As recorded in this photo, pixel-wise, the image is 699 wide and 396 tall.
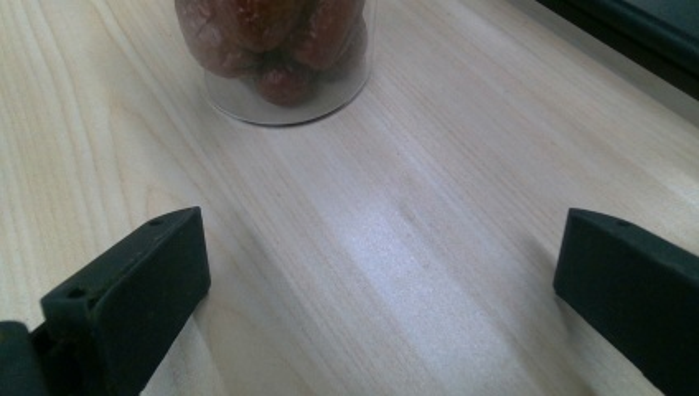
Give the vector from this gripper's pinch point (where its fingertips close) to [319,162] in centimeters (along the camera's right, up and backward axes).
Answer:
(-1.8, 1.8, -0.1)

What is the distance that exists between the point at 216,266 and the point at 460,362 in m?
0.068

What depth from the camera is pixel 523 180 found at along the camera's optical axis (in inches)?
4.36

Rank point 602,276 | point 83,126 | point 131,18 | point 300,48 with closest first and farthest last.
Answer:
point 602,276 → point 300,48 → point 83,126 → point 131,18

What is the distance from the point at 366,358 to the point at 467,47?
11.7cm

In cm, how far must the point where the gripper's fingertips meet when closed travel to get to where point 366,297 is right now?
2.7

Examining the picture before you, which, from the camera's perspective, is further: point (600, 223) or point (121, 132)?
point (121, 132)

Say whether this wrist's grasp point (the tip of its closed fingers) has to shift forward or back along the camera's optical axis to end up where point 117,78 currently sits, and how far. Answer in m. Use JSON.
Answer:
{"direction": "forward", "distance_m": 0.018}

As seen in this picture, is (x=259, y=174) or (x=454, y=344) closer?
(x=454, y=344)

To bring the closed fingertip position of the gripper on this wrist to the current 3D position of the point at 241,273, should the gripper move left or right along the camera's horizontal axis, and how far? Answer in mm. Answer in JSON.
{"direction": "left", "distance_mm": 38}

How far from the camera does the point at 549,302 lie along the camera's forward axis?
0.094 metres

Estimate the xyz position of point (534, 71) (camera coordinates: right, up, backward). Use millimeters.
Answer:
(69, 46, -131)

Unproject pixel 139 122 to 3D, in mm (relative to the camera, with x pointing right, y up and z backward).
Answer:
(-71, 25, -121)

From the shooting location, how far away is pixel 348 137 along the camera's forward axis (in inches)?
4.64

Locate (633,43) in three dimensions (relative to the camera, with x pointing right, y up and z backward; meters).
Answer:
(0.105, 0.056, -0.131)

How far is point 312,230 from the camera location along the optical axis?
0.339 ft

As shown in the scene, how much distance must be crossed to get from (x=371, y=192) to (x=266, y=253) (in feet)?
0.117

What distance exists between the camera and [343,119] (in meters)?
0.121

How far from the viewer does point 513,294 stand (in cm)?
9.5

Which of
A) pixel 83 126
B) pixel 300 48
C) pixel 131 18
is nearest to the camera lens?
pixel 300 48

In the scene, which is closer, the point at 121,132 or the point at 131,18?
the point at 121,132

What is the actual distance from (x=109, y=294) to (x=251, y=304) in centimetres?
4.4

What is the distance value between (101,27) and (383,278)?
0.148m

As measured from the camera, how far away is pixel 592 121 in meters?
0.121

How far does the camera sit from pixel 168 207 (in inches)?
4.20

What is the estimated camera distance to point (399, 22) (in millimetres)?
144

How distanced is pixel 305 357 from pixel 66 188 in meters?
0.090
